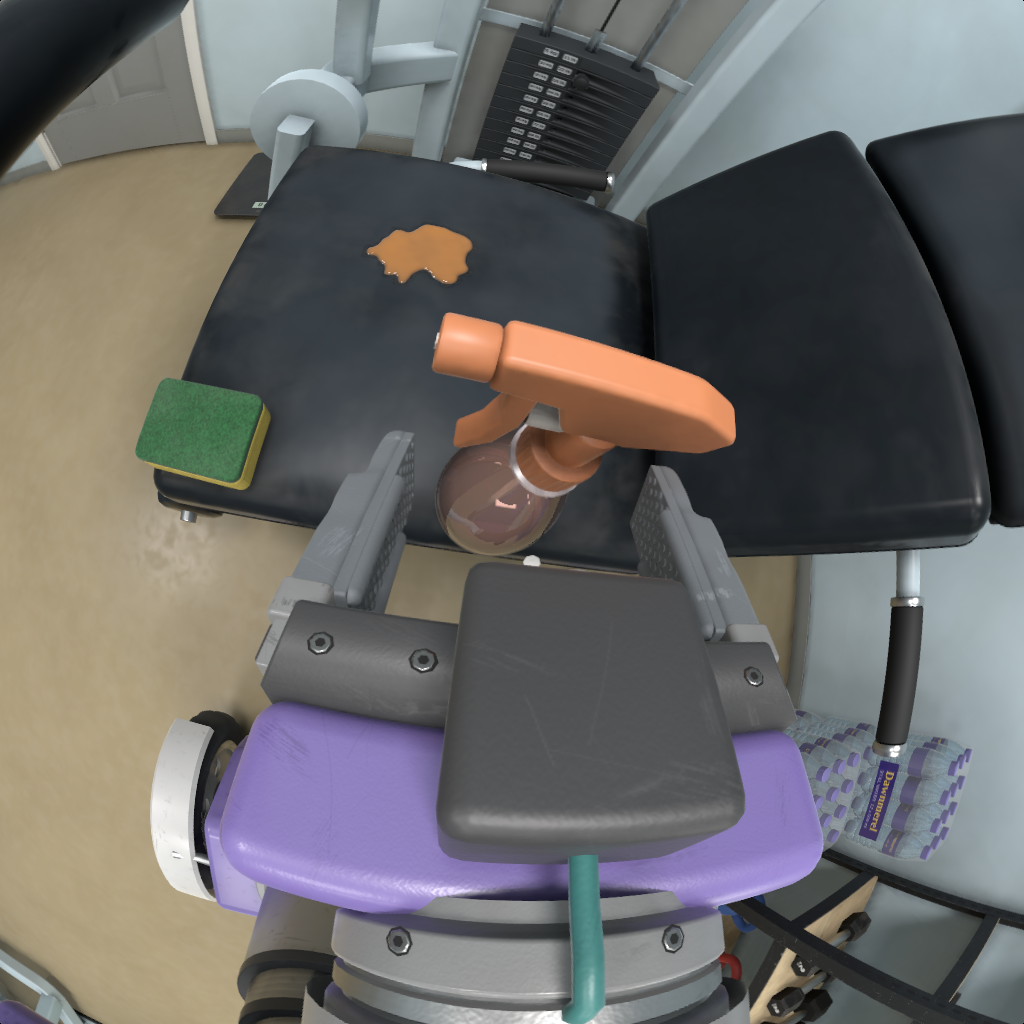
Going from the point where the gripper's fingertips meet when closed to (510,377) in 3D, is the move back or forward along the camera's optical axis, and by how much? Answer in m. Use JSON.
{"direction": "back", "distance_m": 0.042}

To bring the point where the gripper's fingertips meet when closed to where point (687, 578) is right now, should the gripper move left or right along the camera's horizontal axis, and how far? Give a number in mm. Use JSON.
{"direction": "right", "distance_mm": 40}

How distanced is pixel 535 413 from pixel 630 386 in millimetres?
43

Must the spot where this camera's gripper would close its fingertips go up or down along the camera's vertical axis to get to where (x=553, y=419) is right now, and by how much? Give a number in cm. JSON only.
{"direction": "up", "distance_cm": 2.2}

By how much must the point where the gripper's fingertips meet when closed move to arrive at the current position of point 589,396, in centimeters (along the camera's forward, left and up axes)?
(-3.7, -1.6, 2.2)

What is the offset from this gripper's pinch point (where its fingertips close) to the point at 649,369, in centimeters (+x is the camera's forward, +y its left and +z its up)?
(-3.8, -3.4, 3.1)

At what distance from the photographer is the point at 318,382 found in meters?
0.31

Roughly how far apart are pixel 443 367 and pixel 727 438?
96mm

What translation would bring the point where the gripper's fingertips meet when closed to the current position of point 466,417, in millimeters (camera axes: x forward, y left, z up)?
(22, 26, 28)

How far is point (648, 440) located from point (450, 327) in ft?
0.26

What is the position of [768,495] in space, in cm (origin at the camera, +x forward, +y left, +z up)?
(26.1, -17.4, 1.1)

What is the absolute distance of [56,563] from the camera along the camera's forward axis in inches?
23.62

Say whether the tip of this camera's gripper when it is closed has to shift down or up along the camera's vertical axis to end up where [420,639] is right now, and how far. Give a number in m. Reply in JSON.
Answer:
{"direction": "down", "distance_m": 0.033}

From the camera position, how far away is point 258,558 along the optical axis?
0.76 m

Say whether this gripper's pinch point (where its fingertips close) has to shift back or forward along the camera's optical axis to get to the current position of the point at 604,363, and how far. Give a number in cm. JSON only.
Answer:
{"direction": "back", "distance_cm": 4.1}

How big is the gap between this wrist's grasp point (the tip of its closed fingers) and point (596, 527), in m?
0.21

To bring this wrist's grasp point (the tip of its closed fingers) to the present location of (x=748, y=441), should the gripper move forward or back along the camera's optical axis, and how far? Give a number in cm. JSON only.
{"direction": "forward", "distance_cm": 12.2}

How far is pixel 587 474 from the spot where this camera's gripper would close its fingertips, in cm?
3.6

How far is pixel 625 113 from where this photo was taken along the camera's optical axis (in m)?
0.53

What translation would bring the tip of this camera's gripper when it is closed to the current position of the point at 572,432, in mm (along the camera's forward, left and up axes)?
(-8, -15, 16)
